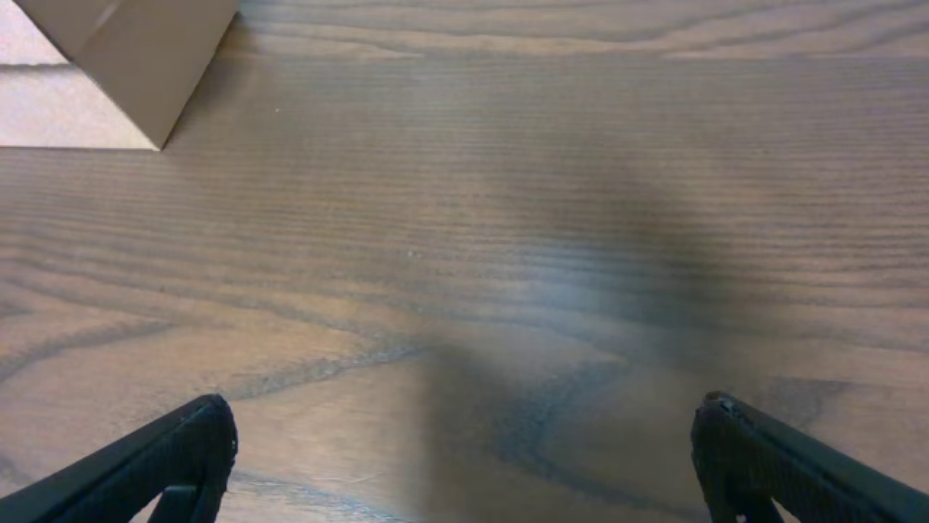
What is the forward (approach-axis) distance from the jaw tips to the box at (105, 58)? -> Roughly 0.171 m.
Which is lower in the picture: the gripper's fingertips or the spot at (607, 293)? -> In the picture, the gripper's fingertips appear lower than the spot at (607, 293).
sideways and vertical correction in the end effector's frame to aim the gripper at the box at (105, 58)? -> Go 0.172 m left and 0.066 m up.
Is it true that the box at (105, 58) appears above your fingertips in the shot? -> Yes.
